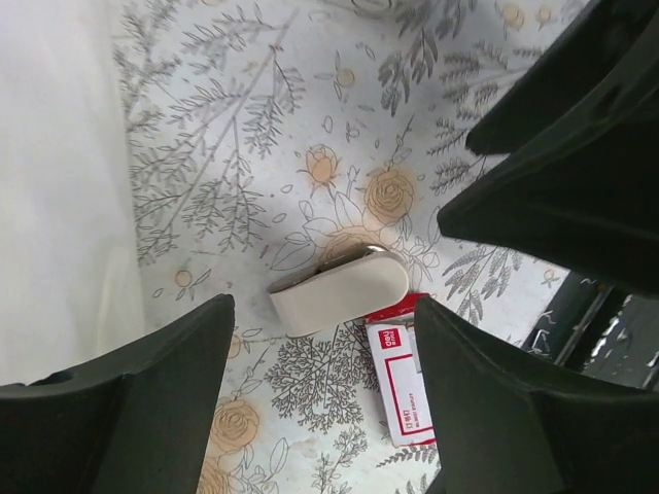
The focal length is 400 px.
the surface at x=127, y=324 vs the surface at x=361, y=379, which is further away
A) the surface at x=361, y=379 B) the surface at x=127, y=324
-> A
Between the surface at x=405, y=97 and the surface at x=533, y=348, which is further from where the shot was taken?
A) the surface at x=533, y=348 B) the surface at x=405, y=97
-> A
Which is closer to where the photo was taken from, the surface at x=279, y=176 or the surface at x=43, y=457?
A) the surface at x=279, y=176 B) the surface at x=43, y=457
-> B
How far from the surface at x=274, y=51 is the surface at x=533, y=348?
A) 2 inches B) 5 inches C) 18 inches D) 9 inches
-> D
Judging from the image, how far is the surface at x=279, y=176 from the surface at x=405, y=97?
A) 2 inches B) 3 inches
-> B
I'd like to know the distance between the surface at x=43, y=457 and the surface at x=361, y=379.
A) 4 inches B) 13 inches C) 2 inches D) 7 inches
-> D
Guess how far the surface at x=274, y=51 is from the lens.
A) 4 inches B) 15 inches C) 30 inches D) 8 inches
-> D
